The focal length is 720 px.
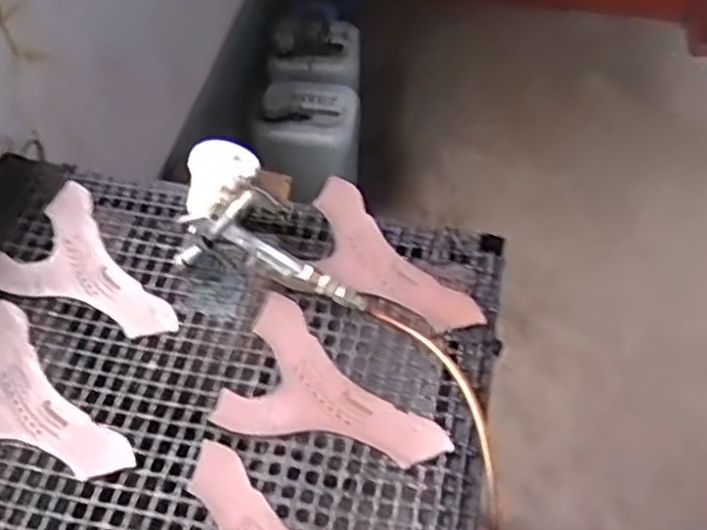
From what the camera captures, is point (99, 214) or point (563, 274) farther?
point (563, 274)

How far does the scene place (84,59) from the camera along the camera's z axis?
998mm

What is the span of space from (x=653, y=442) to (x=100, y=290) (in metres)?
1.251

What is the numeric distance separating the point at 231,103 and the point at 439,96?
59.0 centimetres

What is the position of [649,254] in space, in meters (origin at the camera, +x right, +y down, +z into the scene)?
(0.720, -0.025, 1.800)

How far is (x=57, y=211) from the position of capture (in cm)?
80.7

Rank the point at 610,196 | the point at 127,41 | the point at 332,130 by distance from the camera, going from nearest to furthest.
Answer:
the point at 127,41 < the point at 332,130 < the point at 610,196

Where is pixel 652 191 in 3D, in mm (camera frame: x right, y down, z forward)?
(751, -186, 1858)

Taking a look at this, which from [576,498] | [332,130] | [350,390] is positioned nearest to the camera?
[350,390]

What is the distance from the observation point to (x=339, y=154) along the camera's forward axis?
160.5cm

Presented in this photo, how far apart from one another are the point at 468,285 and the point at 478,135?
1.249 meters

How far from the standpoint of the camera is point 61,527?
613 mm

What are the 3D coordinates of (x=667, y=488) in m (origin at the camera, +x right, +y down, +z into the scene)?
(0.625, 0.446, 1.476)

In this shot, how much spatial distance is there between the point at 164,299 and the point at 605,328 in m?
1.241

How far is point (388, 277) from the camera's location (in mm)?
766

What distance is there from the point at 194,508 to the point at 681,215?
158.6 cm

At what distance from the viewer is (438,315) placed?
0.745m

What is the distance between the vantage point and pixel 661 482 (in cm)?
148.2

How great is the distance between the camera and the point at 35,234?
2.609 ft

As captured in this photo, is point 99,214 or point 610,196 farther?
point 610,196

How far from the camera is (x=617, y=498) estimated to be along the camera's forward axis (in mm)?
1451

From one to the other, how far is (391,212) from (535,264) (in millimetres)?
491

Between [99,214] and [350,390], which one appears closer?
[350,390]
